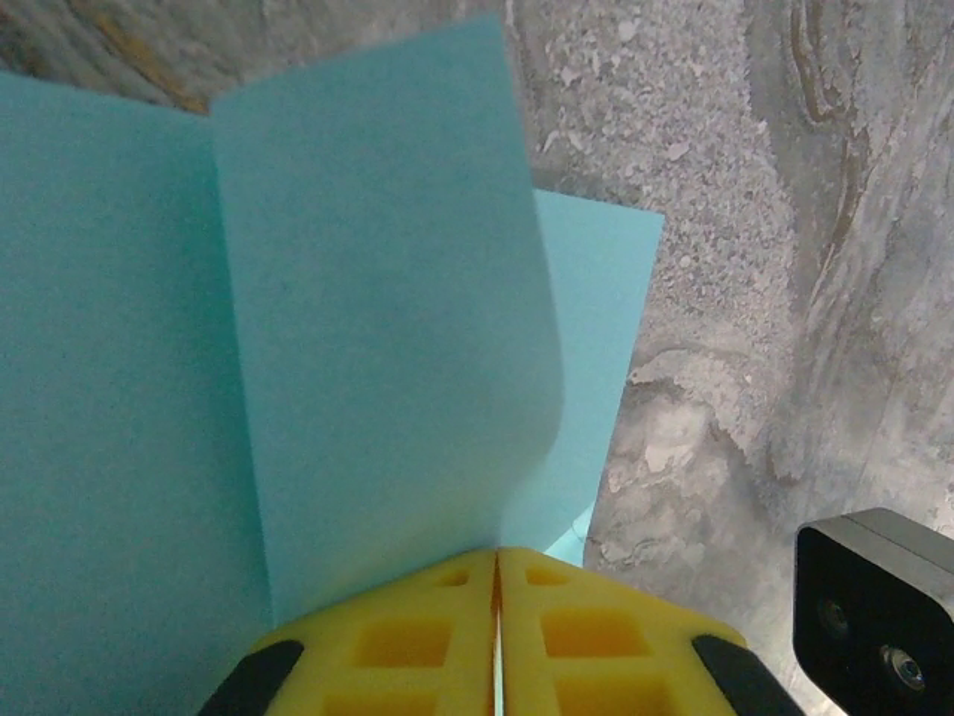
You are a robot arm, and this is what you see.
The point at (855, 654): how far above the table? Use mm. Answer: 37 mm
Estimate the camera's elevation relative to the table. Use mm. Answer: 58 mm
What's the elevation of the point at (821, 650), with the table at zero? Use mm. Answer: 30 mm
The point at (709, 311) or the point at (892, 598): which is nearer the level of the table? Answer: the point at (709, 311)
